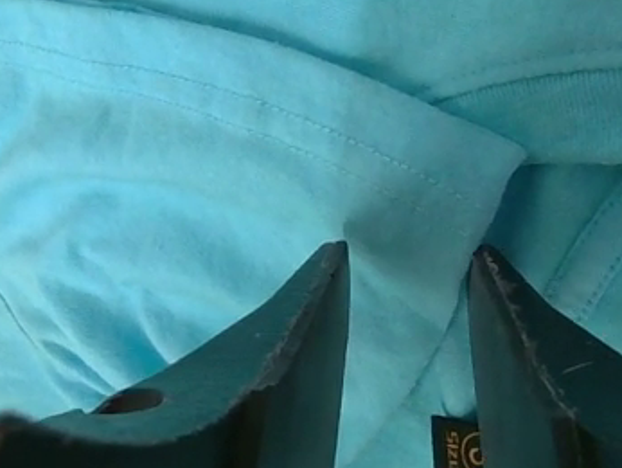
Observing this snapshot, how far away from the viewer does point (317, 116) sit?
15.3cm

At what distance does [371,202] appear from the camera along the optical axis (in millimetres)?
152

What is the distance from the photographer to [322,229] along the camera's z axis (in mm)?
164

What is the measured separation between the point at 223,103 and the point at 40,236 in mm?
87

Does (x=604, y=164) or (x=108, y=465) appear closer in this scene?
(x=108, y=465)

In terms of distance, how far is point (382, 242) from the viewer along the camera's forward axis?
15.6 cm

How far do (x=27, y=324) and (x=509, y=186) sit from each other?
169 millimetres

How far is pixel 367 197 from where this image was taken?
0.499ft

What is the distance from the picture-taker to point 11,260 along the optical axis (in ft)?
0.758

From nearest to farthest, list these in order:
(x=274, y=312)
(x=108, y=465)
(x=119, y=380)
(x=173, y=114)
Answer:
(x=108, y=465), (x=274, y=312), (x=173, y=114), (x=119, y=380)

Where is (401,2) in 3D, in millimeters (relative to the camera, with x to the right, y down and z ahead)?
(18, -46, 141)

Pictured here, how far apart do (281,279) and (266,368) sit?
8.8cm

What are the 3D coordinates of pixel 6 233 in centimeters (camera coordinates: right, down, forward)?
(-9.2, 0.0, 22.8)

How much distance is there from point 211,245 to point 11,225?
0.075 m

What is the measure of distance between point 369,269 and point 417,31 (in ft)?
0.175

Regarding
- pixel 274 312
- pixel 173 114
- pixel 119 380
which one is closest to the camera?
pixel 274 312

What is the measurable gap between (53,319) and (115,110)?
0.079 meters

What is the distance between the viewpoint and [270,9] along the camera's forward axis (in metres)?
0.156

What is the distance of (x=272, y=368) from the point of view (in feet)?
0.286

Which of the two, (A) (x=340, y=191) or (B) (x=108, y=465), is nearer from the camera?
(B) (x=108, y=465)

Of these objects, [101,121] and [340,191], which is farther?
[101,121]

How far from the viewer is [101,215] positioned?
0.204 meters

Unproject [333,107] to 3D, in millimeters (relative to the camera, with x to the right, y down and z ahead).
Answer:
(5, -27, 151)
